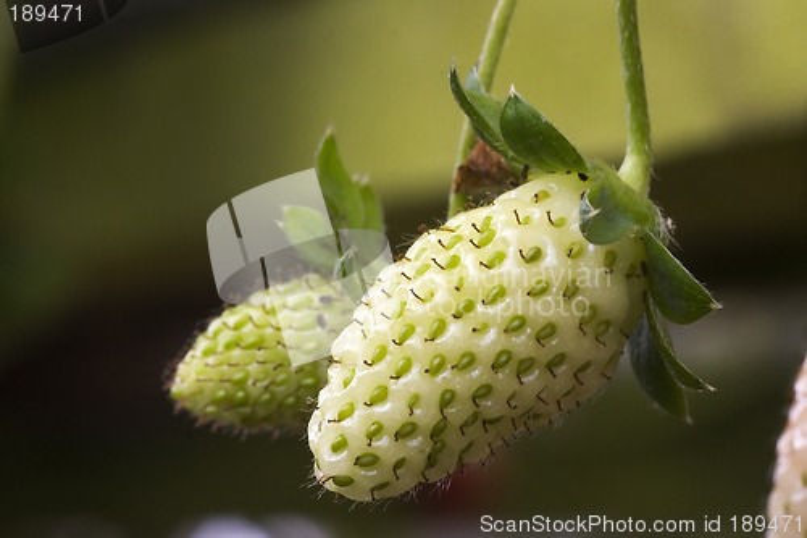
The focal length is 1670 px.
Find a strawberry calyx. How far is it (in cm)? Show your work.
Pixel: (604, 228)
Edge pixels: (475, 70), (710, 390)
Size in pixels = sqrt((710 - 475)^2 + (390 - 70)^2) = 397 px
Physical size ≈ 2.5 cm
Distance = focal length * physical size / size in pixels = 1670 * 2.5 / 397 = 10.5 cm
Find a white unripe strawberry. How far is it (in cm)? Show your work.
Pixel: (473, 341)
Edge pixels: (315, 474), (631, 235)
Size in pixels = sqrt((631 - 315)^2 + (474 - 235)^2) = 396 px
Physical size ≈ 2.4 cm
Distance = focal length * physical size / size in pixels = 1670 * 2.4 / 396 = 10.1 cm
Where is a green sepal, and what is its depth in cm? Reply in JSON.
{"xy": [656, 372], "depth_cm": 11.1}
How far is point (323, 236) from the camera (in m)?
0.128
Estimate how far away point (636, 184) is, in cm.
10.6
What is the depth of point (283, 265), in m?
0.130
